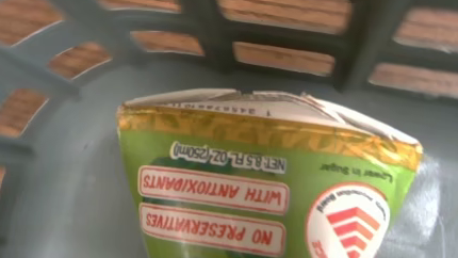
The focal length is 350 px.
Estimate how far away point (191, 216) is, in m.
0.062
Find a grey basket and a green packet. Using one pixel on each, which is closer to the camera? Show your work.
Grey basket: at (58, 254), depth ≈ 13.5 cm
Green packet: at (271, 175), depth ≈ 6.2 cm
Depths: 6.2 < 13.5
Answer: green packet
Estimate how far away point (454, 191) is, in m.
0.115
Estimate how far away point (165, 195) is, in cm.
6.4
